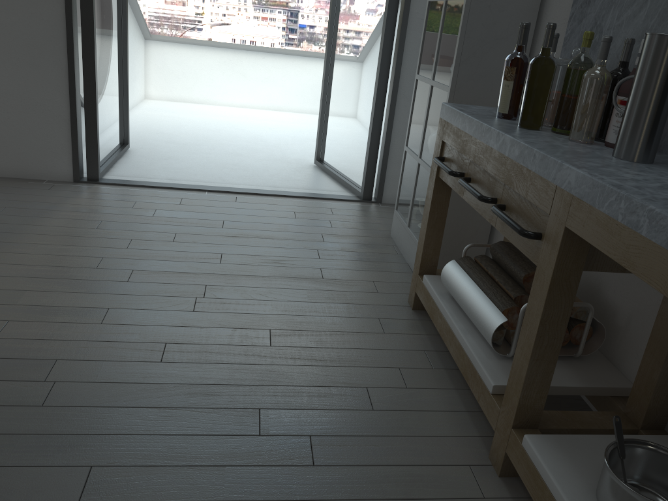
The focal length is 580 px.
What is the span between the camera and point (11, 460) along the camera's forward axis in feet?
5.28

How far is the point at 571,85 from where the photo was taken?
191cm

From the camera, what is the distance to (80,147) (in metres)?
3.97

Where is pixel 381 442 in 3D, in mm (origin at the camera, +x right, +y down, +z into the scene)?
(153, 669, 1848)

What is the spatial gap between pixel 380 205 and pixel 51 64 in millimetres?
2400

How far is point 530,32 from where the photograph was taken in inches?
107

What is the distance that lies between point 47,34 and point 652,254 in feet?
12.2

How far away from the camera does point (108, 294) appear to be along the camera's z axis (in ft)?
8.40

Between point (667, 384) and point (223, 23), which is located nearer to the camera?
point (667, 384)

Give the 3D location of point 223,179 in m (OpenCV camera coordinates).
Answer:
(-0.85, -0.41, 4.46)

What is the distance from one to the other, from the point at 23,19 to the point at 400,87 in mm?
2463

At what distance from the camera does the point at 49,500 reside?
1501 mm

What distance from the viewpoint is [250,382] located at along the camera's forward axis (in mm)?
2069

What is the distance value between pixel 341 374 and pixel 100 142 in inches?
442

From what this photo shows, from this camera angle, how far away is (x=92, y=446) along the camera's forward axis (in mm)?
1694

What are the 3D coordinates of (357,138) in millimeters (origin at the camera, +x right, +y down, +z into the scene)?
(861, -3516, 21509)

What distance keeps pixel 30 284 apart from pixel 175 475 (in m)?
1.39

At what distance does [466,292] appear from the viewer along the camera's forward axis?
2173 mm

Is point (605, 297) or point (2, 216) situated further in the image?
point (2, 216)

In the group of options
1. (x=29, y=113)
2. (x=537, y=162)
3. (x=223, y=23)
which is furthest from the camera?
(x=223, y=23)

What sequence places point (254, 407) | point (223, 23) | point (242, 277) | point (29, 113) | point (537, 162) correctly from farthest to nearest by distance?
point (223, 23) > point (29, 113) > point (242, 277) > point (254, 407) > point (537, 162)

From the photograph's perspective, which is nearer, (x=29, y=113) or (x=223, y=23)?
(x=29, y=113)

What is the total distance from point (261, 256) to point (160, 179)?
1.53 meters
